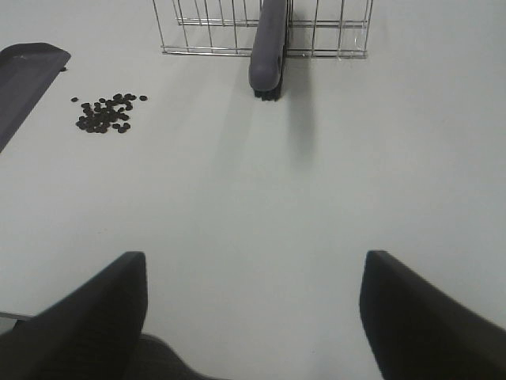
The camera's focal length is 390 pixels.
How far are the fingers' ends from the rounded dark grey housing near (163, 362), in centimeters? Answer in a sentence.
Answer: Measured at the fingertips, my distance to the rounded dark grey housing near (163, 362) is 24.7 cm.
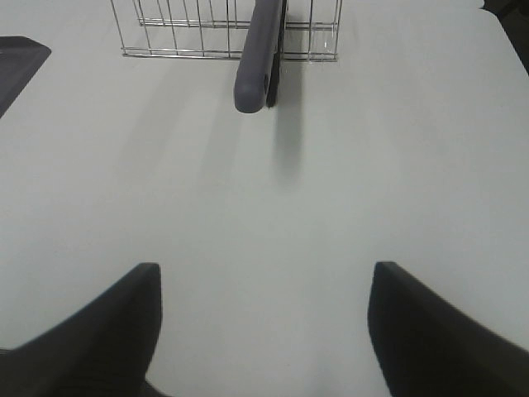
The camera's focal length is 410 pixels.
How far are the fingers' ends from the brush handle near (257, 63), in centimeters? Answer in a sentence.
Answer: Measured at the fingertips, my distance to the brush handle near (257, 63) is 27.6 cm.
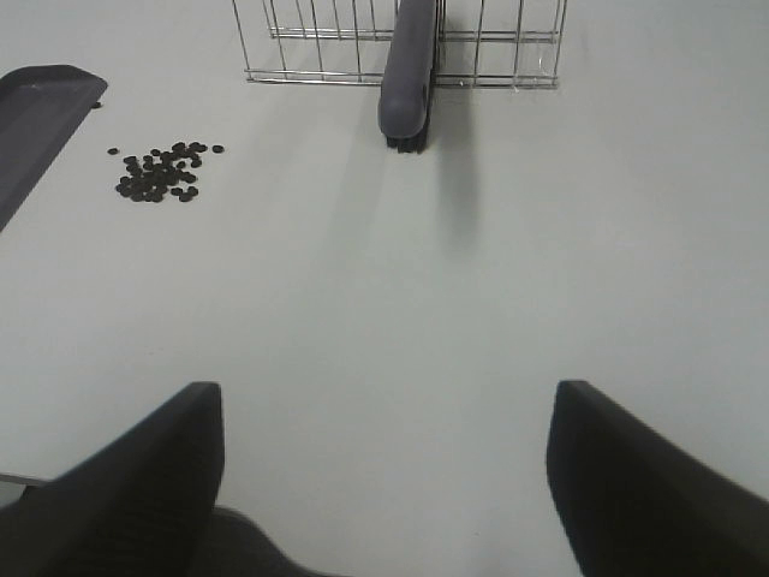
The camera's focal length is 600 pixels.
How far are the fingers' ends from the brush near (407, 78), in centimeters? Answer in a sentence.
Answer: Measured at the fingertips, my distance to the brush near (407, 78) is 27.4 cm.
